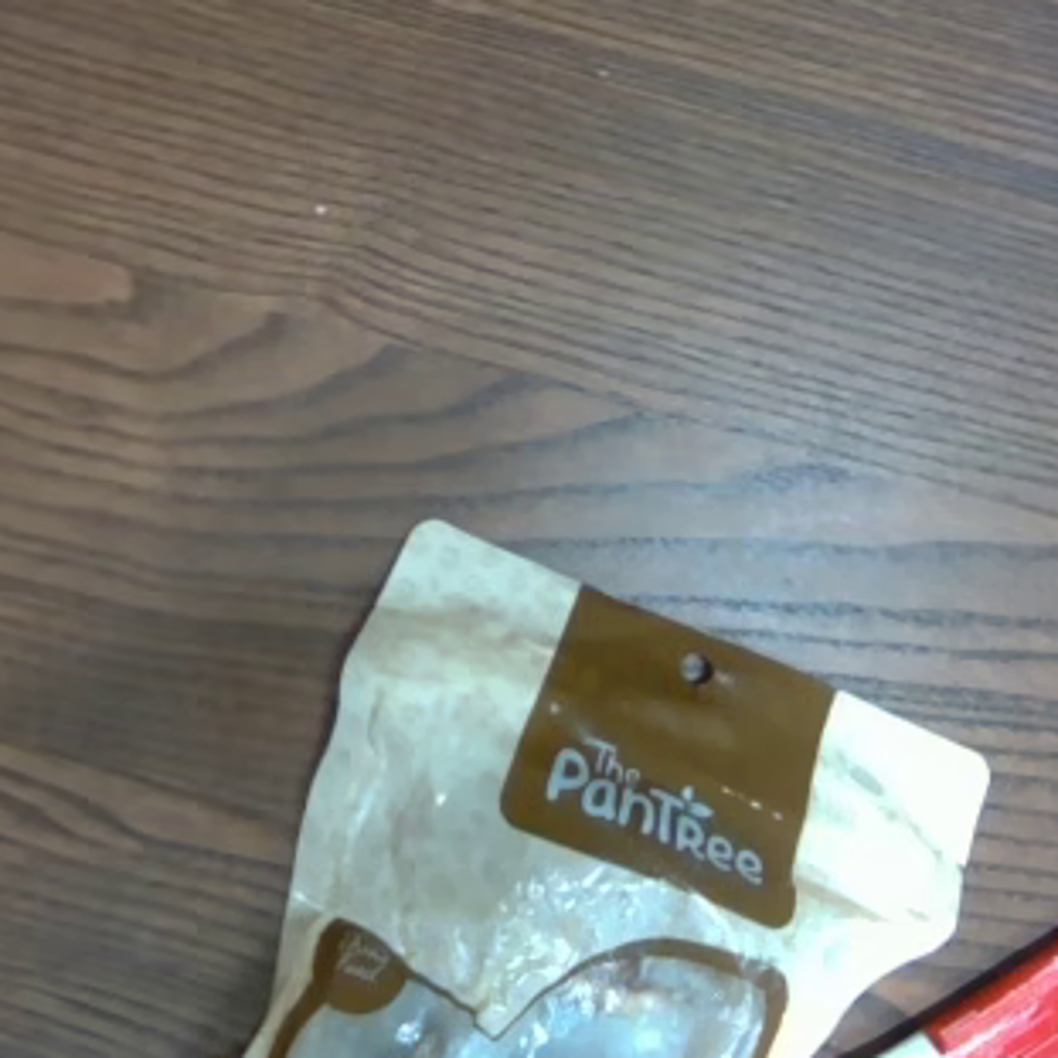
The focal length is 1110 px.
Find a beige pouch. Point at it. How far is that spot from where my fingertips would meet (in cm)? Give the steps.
Where the fingertips would meet: at (516, 945), depth ≈ 9.5 cm
Beige pouch: at (634, 845), depth ≈ 24.6 cm
Forward = object depth - fingertip depth = 24.6 - 9.5 = 15.1 cm
Right of the fingertips ≈ 2.5 cm
Down from the fingertips ≈ 3.1 cm
Straight-line distance = sqrt(forward^2 + right^2 + down^2) = sqrt(15.1^2 + 2.5^2 + 3.1^2) = 15.6 cm
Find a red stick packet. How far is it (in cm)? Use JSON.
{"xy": [1012, 1042], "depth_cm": 26.6}
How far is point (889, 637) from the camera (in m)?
0.282
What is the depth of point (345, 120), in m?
0.289
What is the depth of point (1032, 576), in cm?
28.5
